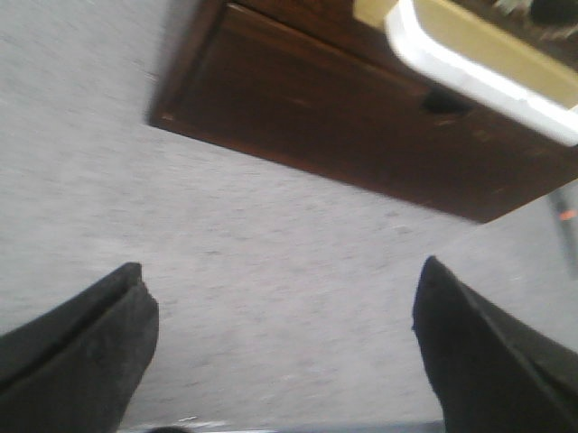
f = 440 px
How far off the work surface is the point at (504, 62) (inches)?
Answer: 6.4 inches.
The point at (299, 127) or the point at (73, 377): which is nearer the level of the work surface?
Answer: The point at (299, 127).
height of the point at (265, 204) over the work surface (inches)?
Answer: 0.0 inches.
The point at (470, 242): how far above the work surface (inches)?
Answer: 0.0 inches.
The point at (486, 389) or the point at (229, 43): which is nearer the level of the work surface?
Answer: The point at (229, 43).
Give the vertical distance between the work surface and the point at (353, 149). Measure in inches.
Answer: 1.7 inches.
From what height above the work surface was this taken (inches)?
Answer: 10.2 inches.
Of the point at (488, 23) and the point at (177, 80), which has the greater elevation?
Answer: The point at (488, 23).
